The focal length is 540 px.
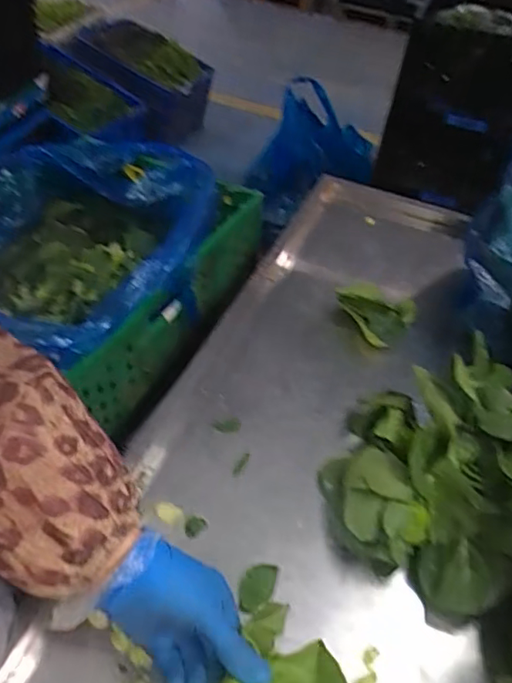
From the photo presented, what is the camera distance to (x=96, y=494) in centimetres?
32.9

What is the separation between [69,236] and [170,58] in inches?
71.08

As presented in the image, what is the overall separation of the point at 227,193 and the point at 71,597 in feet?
2.470

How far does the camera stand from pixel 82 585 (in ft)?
1.078

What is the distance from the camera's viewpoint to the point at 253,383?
24.02 inches

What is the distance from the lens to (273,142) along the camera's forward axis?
75.23 inches

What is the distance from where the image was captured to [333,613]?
1.460 ft

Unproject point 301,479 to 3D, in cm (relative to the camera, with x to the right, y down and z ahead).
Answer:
(4.5, 13.6, 52.6)

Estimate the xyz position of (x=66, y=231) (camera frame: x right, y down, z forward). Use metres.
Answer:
(-0.306, -0.178, 0.866)

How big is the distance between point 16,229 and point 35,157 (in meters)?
0.152

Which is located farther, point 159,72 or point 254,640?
point 159,72

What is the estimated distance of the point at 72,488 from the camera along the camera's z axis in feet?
1.067

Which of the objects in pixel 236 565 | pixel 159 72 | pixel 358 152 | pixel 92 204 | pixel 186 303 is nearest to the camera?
pixel 236 565

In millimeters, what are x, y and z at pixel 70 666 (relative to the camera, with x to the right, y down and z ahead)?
(-139, 244, 402)

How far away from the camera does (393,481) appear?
0.463 metres

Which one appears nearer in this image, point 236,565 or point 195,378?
point 236,565

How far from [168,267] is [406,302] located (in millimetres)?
306

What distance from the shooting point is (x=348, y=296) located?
676 millimetres

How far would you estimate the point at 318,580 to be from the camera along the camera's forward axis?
0.463 m

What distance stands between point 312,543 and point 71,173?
2.478ft

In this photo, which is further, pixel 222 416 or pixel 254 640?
pixel 222 416

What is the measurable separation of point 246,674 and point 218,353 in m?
0.351

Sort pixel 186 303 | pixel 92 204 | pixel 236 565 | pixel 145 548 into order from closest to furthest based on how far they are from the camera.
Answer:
1. pixel 145 548
2. pixel 236 565
3. pixel 186 303
4. pixel 92 204
